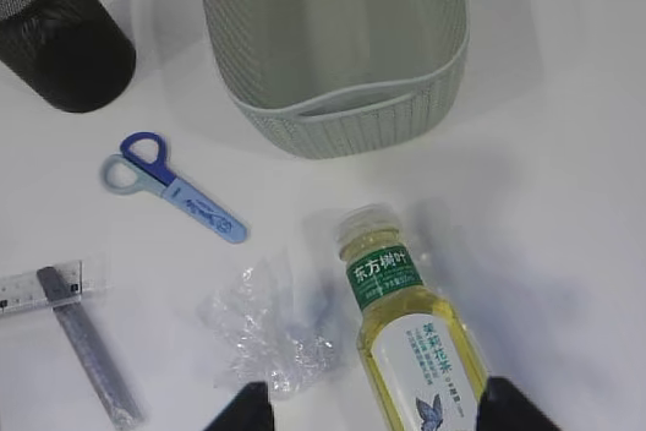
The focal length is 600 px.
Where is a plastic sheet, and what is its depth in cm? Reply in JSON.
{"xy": [258, 332], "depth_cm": 39.7}
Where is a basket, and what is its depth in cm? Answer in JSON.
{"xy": [339, 74], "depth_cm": 44.2}
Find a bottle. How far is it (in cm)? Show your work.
Pixel: (417, 381)
Opposite edges: (379, 404), (481, 363)
Apparent size = sqrt((481 - 379)^2 + (404 - 363)^2) = 110 px
Actual size: about 6.0 cm
Distance = focal length * actual size / apparent size = 600 * 6.0 / 110 = 32.7 cm
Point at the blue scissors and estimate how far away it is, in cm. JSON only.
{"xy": [173, 189], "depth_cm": 42.7}
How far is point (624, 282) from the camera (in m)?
0.381
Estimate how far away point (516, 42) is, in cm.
43.8
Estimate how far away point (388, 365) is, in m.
0.322
